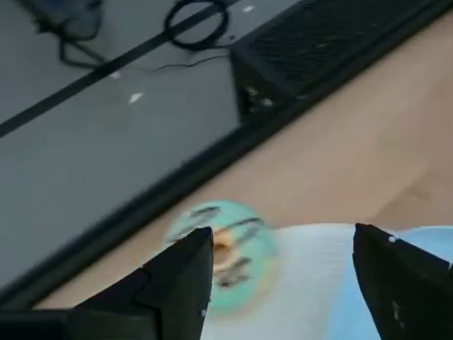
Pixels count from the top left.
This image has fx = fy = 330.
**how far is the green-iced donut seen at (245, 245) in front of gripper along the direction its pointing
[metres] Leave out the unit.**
0.110

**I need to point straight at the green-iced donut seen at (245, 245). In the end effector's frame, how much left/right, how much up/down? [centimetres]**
left: 1.4 / down: 7.3

